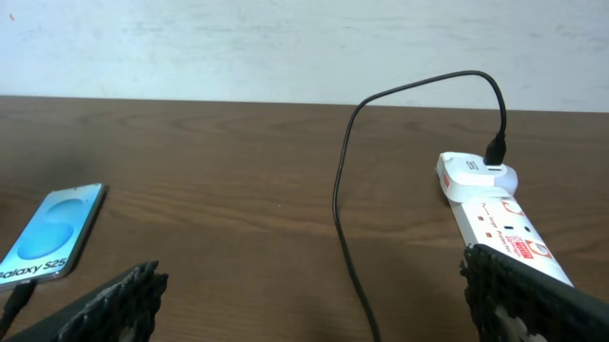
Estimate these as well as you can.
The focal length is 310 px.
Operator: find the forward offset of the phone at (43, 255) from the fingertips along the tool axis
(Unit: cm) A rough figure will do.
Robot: about 17 centimeters
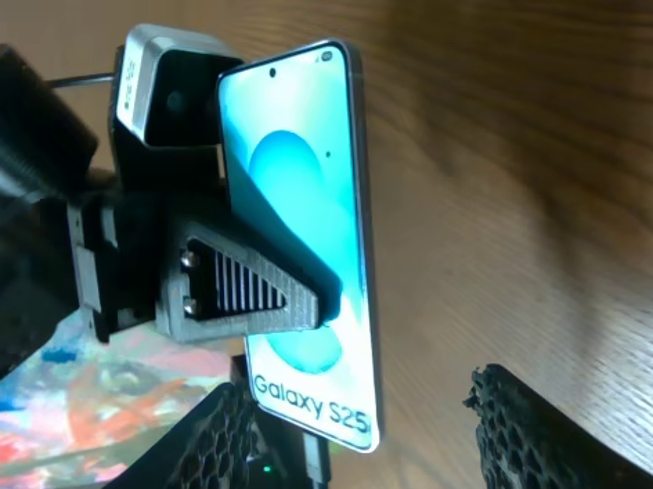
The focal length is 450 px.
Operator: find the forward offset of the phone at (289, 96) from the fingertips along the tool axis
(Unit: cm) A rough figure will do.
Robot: about 9 centimeters
